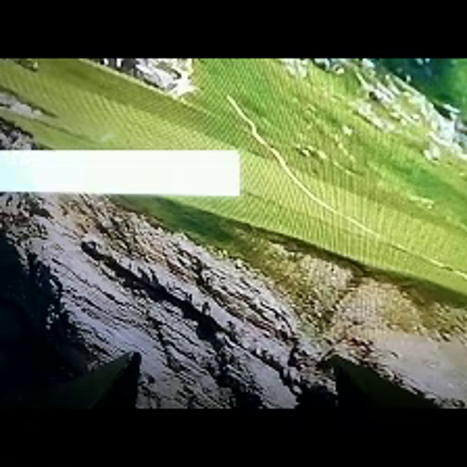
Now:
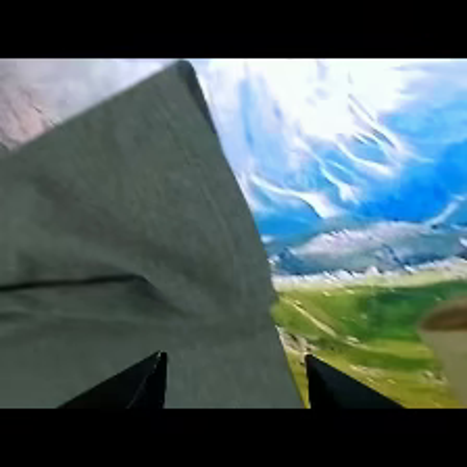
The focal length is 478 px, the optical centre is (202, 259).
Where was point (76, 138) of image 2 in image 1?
out of view
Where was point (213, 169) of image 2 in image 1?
out of view
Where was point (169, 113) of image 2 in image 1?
out of view
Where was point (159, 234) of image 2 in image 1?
out of view
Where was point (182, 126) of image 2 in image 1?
out of view
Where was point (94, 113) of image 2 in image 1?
out of view
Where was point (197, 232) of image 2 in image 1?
out of view
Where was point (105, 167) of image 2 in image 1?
out of view
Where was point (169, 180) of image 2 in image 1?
out of view
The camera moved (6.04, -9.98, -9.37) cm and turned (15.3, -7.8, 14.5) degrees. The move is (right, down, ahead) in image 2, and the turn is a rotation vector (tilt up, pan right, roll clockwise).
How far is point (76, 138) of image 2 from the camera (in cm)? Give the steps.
Same point in image 1: out of view, so can't triangulate
Depth by eye ~ 36.4 cm
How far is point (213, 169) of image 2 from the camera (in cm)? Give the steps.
Same point in image 1: out of view, so can't triangulate
Depth by eye ~ 34.8 cm
